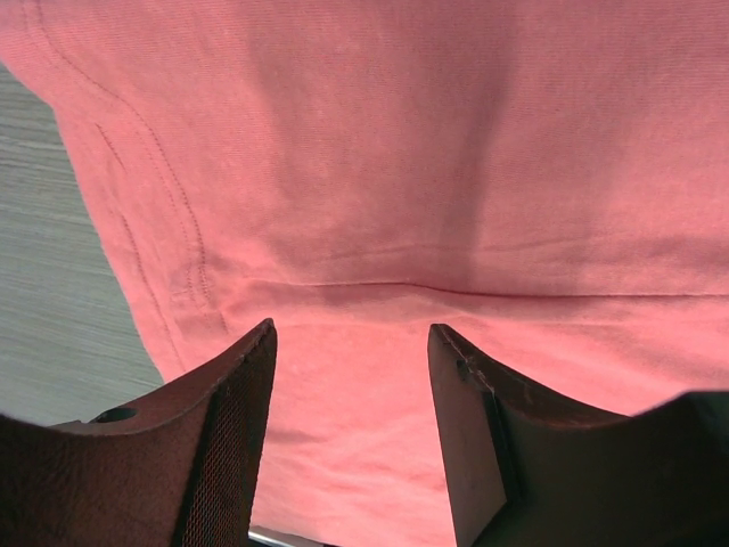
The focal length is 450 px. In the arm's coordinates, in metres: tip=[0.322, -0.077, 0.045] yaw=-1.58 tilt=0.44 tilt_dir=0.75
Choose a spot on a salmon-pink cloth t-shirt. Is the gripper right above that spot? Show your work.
Salmon-pink cloth t-shirt: pixel (360, 173)
Where the gripper would land: (382, 279)
Offset right in the picture ~ -0.008 m
Offset up in the picture ~ 0.042 m
Picture right, in the arm's axes = (cos(yaw), sin(yaw)) = (cos(-1.58), sin(-1.58)) = (-0.009, -1.000)
Picture up, in the arm's axes = (-sin(yaw), cos(yaw)) = (1.000, -0.009)
Move = offset right * picture right + offset up * picture up = -0.008 * (-0.009, -1.000) + 0.042 * (1.000, -0.009) = (0.042, 0.008) m
Goal = tip + move = (0.322, -0.077) + (0.042, 0.008) = (0.364, -0.069) m
Distance to move = sqrt(0.042**2 + 0.008**2) = 0.043 m
Lined up (within 0.02 m)? 0.043 >= 0.02, so no
